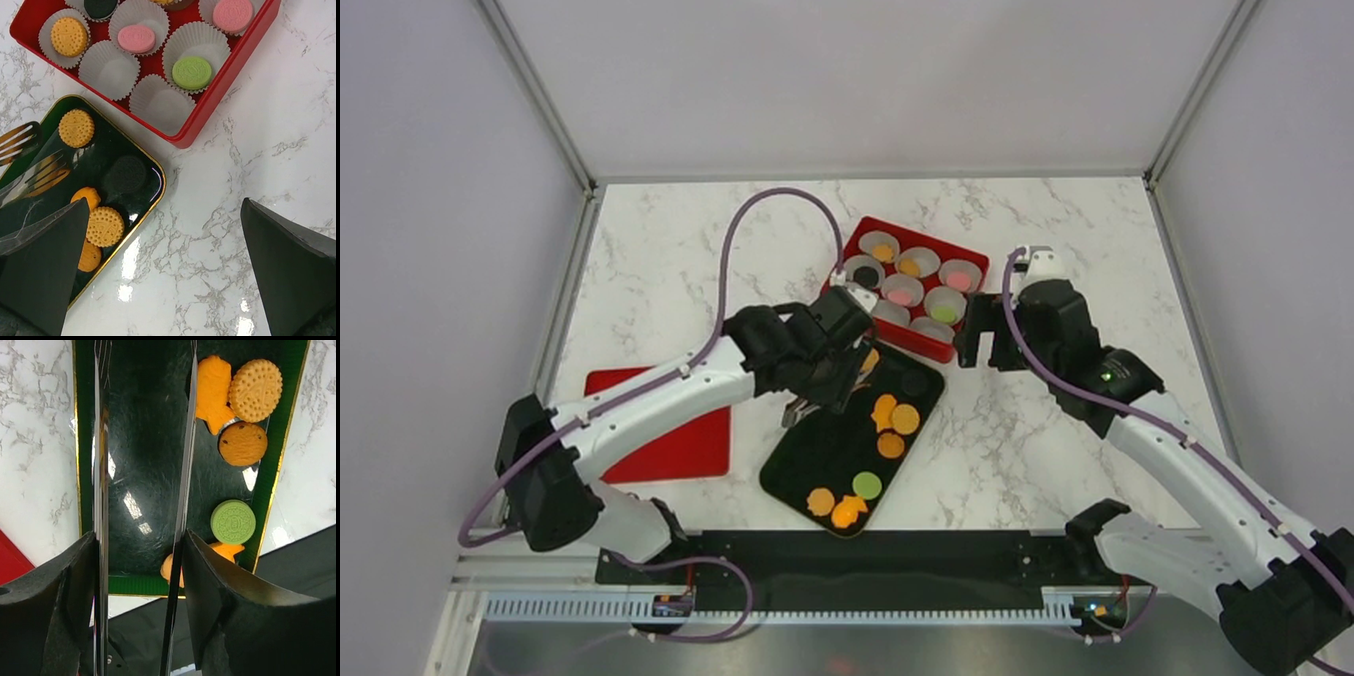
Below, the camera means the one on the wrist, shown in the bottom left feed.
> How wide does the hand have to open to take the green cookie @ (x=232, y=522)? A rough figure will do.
5 centimeters wide.
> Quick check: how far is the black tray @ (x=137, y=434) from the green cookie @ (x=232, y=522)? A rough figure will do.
It comes to 13 centimeters.
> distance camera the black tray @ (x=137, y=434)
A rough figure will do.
About 26 centimeters.
